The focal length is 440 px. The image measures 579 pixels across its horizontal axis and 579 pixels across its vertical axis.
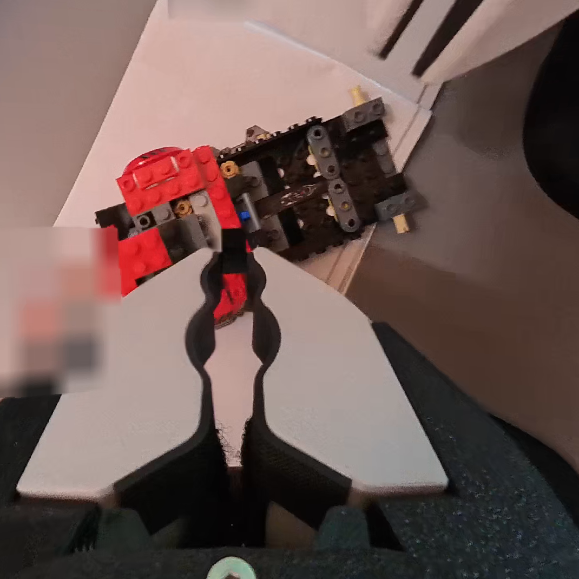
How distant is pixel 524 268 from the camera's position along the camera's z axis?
0.724ft

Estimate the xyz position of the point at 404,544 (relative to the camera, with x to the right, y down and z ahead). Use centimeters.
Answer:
(1.4, 3.3, 6.0)

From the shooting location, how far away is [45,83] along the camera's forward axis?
0.177 meters

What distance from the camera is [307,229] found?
197 millimetres

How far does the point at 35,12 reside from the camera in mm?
174

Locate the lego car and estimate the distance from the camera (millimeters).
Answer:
(252,196), 186 millimeters

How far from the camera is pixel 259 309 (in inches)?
4.10

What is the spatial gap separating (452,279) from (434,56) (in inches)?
5.33

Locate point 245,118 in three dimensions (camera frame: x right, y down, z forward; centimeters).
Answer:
(-2.1, -7.7, 19.1)

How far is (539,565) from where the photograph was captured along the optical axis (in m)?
0.060

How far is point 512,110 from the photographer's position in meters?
0.215

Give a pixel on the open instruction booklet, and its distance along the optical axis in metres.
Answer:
(208, 78), 0.187 metres

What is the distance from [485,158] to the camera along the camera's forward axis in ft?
0.704
